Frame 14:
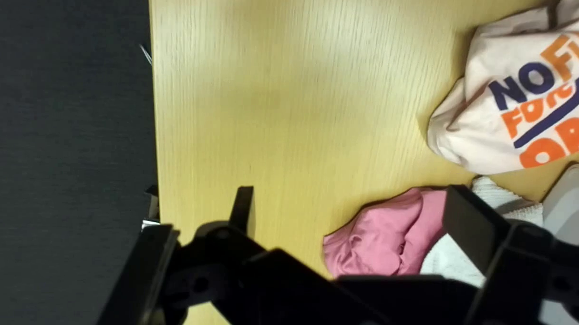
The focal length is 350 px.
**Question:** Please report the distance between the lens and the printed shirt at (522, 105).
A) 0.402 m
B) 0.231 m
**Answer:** A) 0.402 m

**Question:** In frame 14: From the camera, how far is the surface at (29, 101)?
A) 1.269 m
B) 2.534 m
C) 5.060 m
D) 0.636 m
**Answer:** A) 1.269 m

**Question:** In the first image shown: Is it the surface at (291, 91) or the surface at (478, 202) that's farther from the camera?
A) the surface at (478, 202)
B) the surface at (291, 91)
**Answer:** B) the surface at (291, 91)

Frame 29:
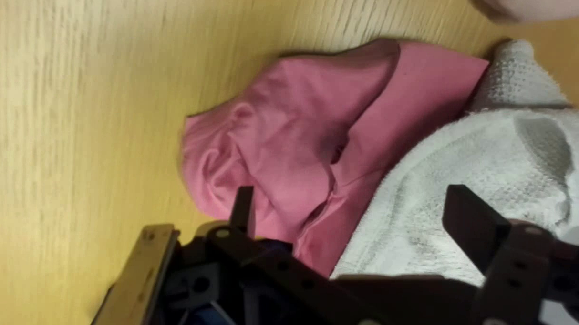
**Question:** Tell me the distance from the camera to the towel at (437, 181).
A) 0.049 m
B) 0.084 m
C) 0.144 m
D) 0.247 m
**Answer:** D) 0.247 m

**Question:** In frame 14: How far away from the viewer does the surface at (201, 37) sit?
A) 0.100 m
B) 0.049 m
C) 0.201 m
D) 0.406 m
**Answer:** D) 0.406 m

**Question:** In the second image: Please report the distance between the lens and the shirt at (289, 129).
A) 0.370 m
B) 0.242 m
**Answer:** B) 0.242 m

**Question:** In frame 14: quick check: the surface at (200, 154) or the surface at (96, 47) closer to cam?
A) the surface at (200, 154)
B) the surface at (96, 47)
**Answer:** A) the surface at (200, 154)

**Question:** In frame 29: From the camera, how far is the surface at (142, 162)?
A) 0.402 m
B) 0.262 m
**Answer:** B) 0.262 m

